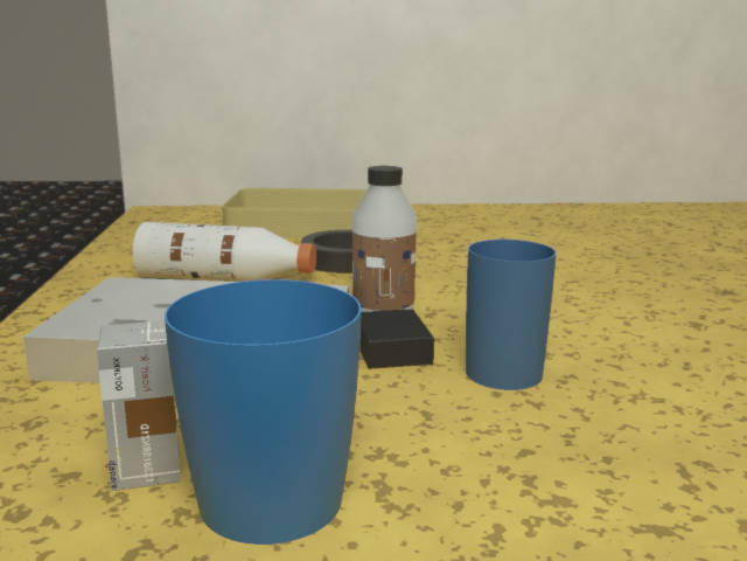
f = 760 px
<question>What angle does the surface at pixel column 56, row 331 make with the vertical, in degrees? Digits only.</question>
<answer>90</answer>
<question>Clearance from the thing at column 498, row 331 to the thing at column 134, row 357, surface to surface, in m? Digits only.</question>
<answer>0.22</answer>
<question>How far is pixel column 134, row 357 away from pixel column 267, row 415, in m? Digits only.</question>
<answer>0.10</answer>
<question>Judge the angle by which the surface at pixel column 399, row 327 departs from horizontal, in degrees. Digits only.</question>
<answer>0</answer>
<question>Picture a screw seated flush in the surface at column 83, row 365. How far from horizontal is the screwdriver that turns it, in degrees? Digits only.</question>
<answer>0</answer>
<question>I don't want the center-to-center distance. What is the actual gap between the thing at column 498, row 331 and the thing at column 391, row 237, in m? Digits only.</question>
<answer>0.10</answer>
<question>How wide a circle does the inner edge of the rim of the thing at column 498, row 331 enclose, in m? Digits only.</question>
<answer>0.06</answer>
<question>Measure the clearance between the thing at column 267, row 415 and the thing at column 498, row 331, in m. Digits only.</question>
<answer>0.15</answer>
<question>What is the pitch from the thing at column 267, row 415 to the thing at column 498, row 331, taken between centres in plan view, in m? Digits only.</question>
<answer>0.23</answer>
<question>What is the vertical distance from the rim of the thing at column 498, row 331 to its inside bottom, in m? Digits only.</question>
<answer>0.09</answer>
